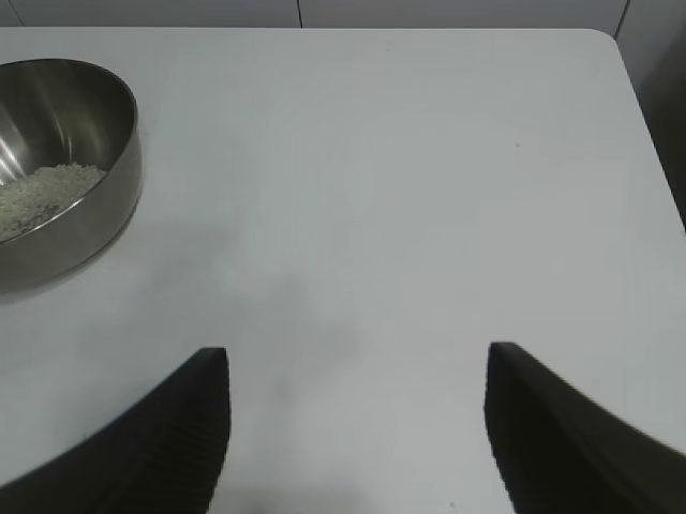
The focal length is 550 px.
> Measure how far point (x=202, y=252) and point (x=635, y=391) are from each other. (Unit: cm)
roughly 31.9 cm
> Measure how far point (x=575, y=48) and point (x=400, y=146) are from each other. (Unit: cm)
roughly 26.6 cm
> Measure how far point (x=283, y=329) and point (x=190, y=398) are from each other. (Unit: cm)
roughly 29.2 cm
